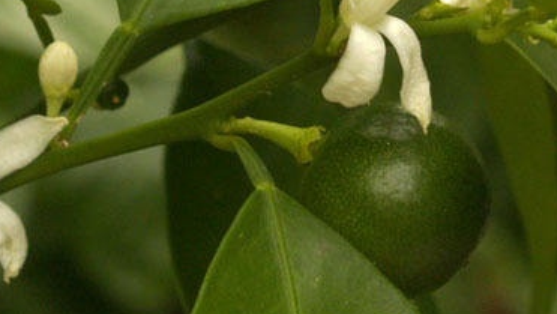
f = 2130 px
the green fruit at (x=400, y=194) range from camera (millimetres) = 277
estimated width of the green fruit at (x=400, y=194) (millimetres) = 24
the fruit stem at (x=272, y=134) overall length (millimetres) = 15
